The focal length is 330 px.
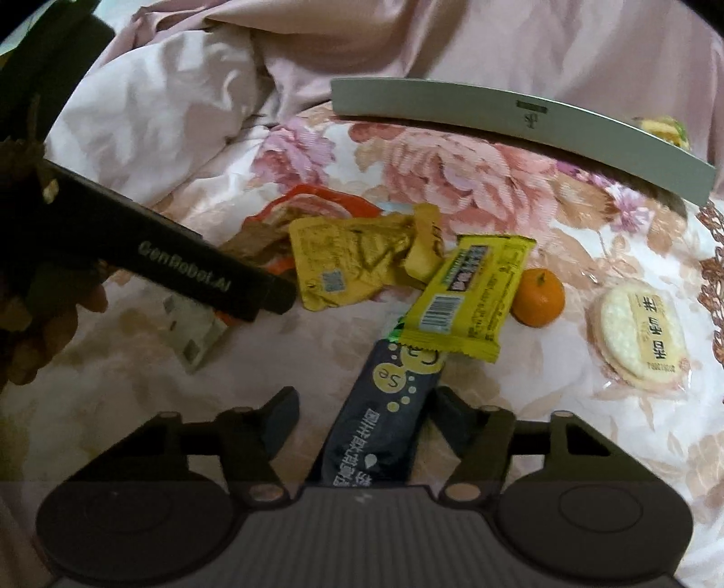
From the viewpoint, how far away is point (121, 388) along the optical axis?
0.152 m

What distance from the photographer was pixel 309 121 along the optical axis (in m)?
0.294

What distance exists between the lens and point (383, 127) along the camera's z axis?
0.869 feet

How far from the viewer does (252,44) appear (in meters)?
0.296

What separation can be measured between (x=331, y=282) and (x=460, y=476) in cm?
15.1

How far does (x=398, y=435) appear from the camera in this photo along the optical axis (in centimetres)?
11.9

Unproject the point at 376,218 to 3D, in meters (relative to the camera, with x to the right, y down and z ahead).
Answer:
(0.007, -0.065, 0.221)

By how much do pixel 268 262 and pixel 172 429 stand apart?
0.445ft

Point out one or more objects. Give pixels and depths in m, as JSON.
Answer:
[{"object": "grey tray", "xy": [520, 118], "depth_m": 0.199}, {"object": "yellow bar", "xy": [470, 298], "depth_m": 0.172}, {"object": "dark stick", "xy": [385, 425], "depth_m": 0.120}, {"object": "pink sheet", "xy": [497, 40], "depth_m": 0.364}, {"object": "round cracker", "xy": [640, 334], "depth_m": 0.148}, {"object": "mandarin", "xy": [538, 296], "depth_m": 0.172}]

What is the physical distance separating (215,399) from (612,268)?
0.284 meters

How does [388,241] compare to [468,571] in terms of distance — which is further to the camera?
[388,241]

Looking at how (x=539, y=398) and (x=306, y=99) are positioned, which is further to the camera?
(x=306, y=99)

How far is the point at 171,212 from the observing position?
0.918 ft

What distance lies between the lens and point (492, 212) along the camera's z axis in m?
0.239

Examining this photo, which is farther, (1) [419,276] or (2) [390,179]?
(2) [390,179]

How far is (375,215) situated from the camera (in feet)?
0.731

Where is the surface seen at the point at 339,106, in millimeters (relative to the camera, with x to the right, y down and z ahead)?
(-25, -195, 270)

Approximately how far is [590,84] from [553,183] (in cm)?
34.9
